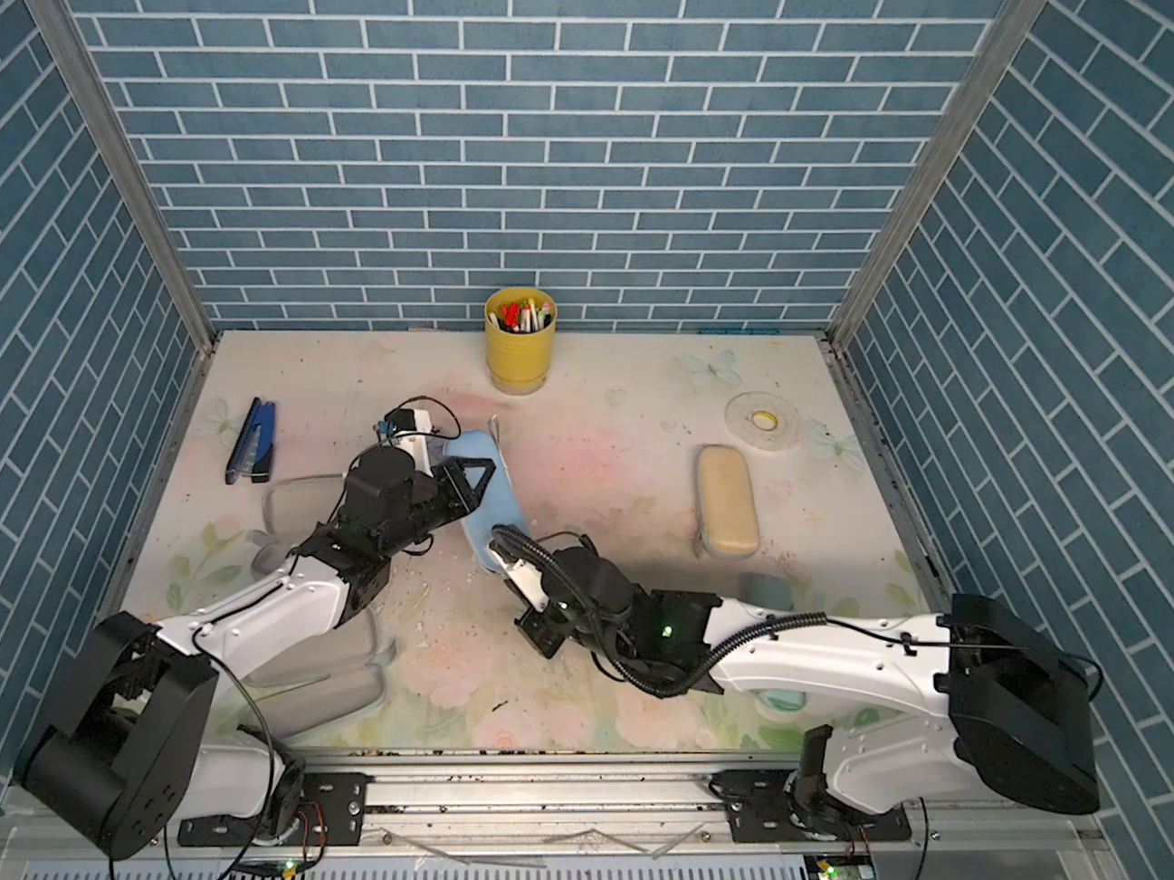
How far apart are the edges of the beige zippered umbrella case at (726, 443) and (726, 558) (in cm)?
19.1
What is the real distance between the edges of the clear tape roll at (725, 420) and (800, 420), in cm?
12.3
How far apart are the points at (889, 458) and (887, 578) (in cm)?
26.6
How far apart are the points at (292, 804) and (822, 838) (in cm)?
56.7
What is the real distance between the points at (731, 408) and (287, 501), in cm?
73.2
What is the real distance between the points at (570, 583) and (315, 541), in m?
0.26
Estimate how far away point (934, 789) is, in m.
0.55
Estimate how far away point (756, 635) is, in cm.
53.6
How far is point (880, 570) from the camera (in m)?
0.95
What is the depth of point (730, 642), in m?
0.54
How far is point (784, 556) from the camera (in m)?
0.96
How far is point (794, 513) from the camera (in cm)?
101.1
